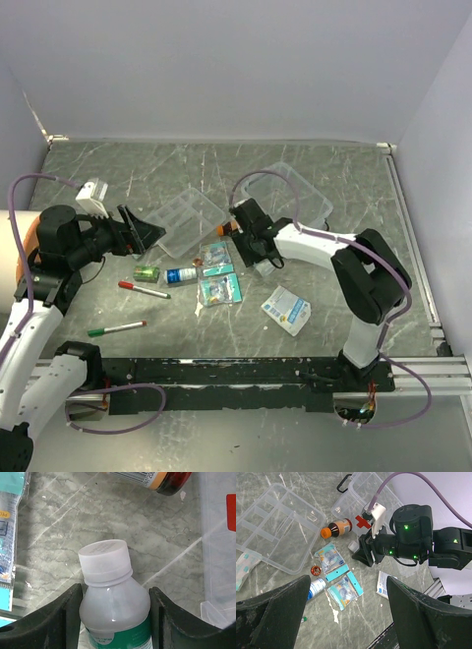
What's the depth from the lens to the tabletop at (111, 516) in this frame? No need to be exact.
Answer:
0.14m.
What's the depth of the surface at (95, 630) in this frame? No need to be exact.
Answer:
0.12m.
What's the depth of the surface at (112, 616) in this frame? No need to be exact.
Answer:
0.12m.
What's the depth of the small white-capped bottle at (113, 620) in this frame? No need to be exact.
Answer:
0.12m.
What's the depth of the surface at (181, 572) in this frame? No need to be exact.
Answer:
0.16m.
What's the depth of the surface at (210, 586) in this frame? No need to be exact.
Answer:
0.17m.
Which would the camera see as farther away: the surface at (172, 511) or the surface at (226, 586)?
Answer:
The surface at (226, 586).
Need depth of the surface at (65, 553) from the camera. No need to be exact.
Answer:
0.15m.
